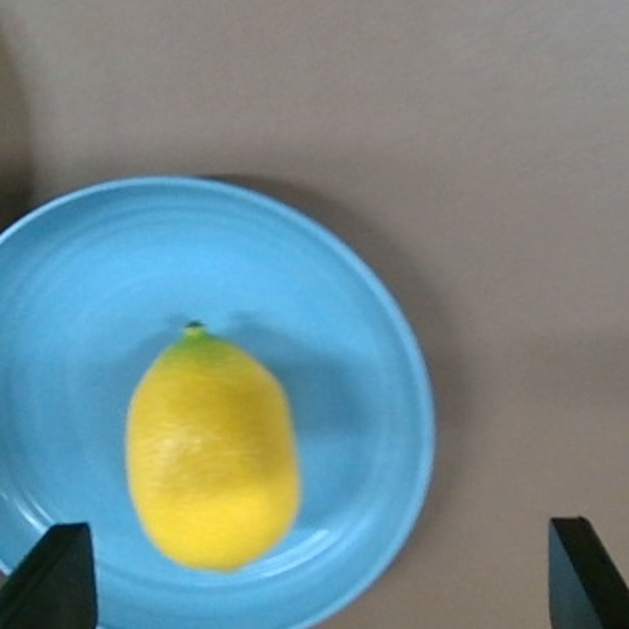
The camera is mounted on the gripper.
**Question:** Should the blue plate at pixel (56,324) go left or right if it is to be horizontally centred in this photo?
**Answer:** Right

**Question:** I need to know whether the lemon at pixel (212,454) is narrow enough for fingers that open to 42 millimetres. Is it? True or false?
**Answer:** False

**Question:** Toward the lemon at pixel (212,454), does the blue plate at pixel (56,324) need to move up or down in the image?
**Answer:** Down

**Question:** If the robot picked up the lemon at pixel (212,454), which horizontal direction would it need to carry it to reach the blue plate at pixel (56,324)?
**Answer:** Left

